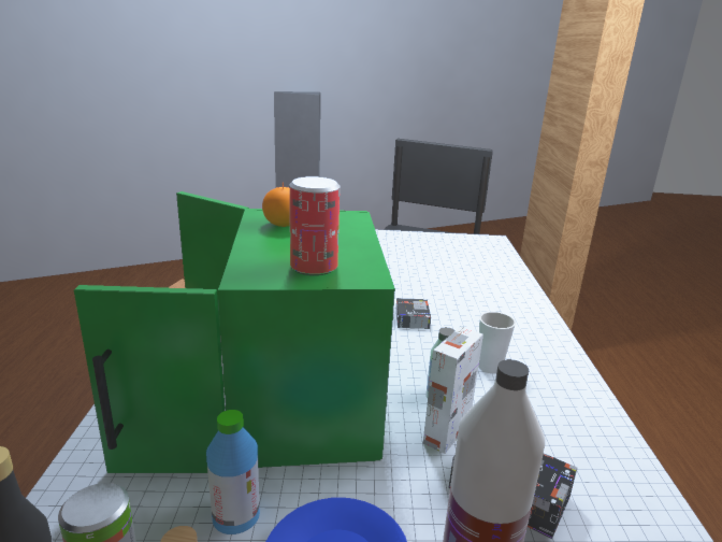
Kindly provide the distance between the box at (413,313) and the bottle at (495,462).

Best guess: 70.7 centimetres.

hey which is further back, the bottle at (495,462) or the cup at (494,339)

the cup

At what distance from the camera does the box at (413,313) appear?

Roughly 121.7 centimetres.

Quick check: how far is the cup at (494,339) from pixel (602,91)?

They're about 136.8 centimetres apart.

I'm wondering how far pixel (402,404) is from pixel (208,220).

The distance is about 49.8 centimetres.

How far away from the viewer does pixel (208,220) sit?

106.2 centimetres or so.

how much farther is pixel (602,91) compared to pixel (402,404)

Approximately 98.7 centimetres.

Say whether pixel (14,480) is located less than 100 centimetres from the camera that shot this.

yes

